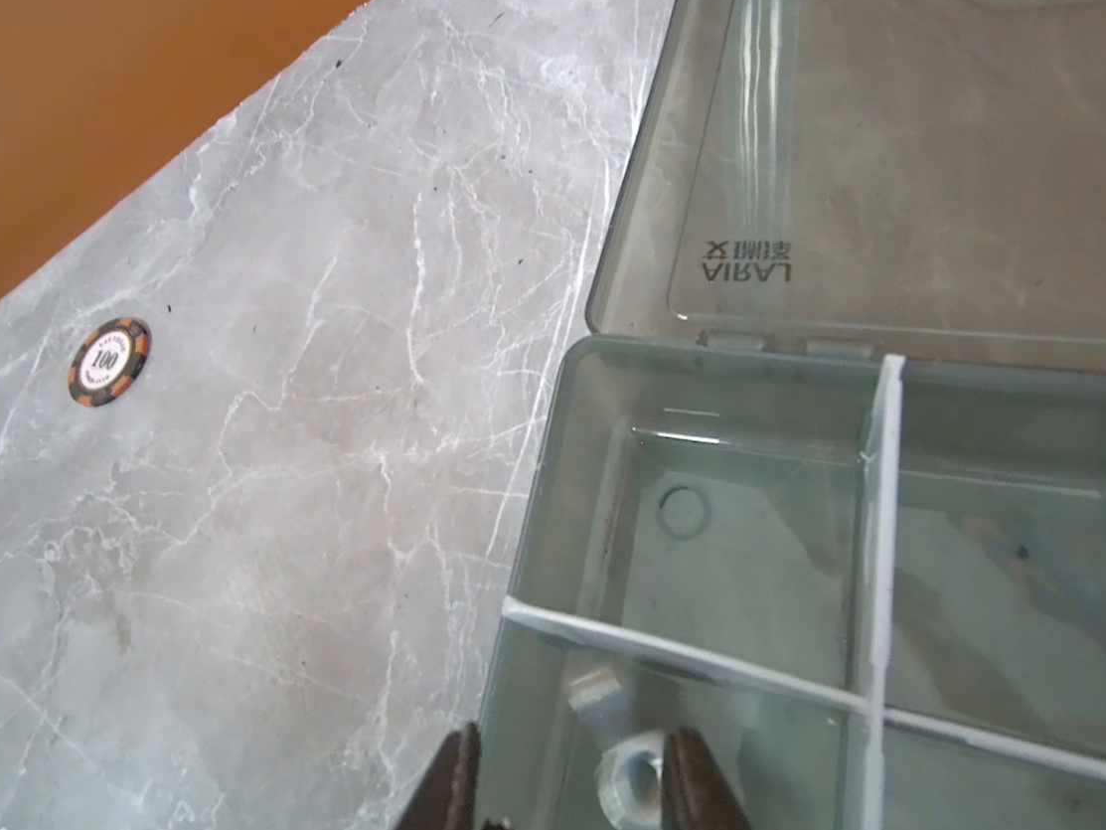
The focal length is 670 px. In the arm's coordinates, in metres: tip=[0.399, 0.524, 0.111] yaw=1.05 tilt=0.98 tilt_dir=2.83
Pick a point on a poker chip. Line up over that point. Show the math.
Poker chip: at (111, 356)
Going straight down, the gripper lands at: (667, 758)
Error right in the image: about -0.233 m
Error up in the image: about 0.147 m
Image right, in the arm's axes = (cos(yaw), sin(yaw)) = (cos(1.05), sin(1.05)) = (0.498, 0.867)
Image up, in the arm's axes = (-sin(yaw), cos(yaw)) = (-0.867, 0.498)
Move = error right * image right + error up * image up = -0.233 * (0.498, 0.867) + 0.147 * (-0.867, 0.498) = (-0.243, -0.129) m
New position = tip + move = (0.399, 0.524) + (-0.243, -0.129) = (0.156, 0.395) m
Length of the move = sqrt((-0.243)^2 + (-0.129)^2) = 0.275 m
Lined up already (within 0.02 m)? 0.275 >= 0.02, so no
